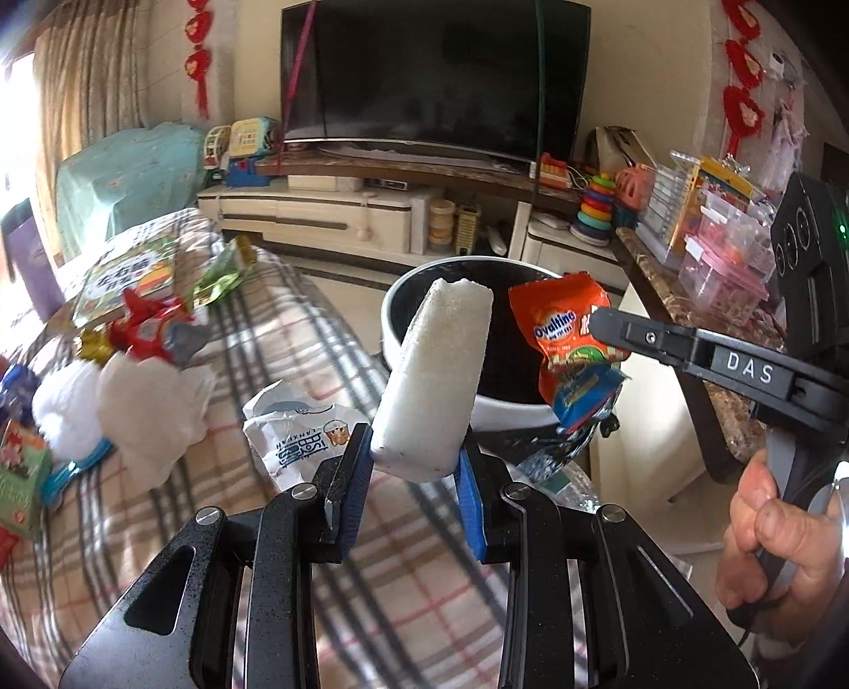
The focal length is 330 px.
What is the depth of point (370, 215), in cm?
110.7
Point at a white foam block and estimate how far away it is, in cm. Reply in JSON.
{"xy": [423, 417], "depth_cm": 10.2}
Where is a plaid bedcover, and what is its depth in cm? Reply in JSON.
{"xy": [411, 611], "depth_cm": 12.2}
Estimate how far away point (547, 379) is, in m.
0.175
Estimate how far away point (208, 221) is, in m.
0.460
